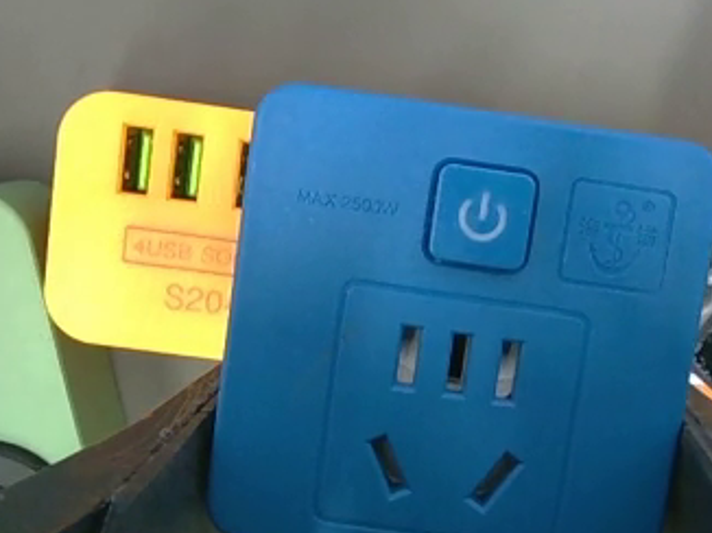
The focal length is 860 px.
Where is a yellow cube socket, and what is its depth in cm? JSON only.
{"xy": [149, 169], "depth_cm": 16.3}
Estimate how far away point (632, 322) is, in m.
0.107
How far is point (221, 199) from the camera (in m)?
0.164
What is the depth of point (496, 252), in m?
0.105
